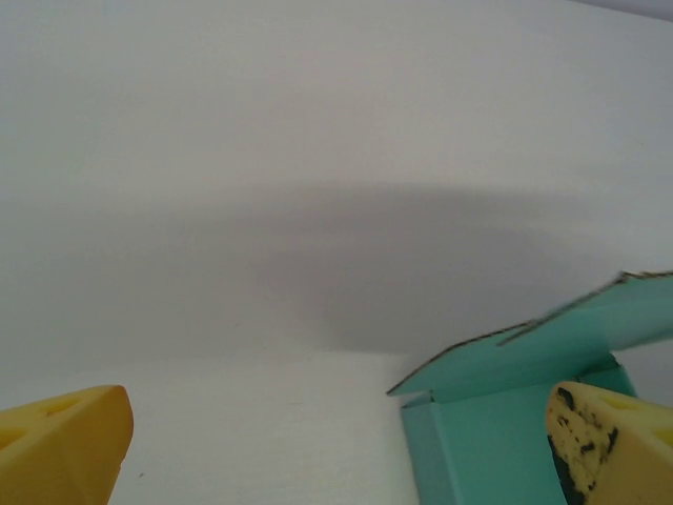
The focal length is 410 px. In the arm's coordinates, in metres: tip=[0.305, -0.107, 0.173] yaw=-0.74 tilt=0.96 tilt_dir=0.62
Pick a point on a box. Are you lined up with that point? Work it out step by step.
Box: pixel (494, 443)
Where the gripper would land if lowered straight down: (258, 437)
Error right in the picture ~ 0.155 m
Error up in the picture ~ -0.001 m
Picture right, in the arm's axes = (cos(yaw), sin(yaw)) = (cos(-0.74), sin(-0.74)) = (0.738, -0.674)
Picture up, in the arm's axes = (-sin(yaw), cos(yaw)) = (0.674, 0.738)
Move = error right * picture right + error up * picture up = 0.155 * (0.738, -0.674) + (-0.001) * (0.674, 0.738) = (0.114, -0.105) m
Goal = tip + move = (0.305, -0.107) + (0.114, -0.105) = (0.419, -0.212) m
Distance to move = sqrt(0.114**2 + (-0.105)**2) = 0.155 m
Lined up (within 0.02 m)? 0.155 >= 0.02, so no
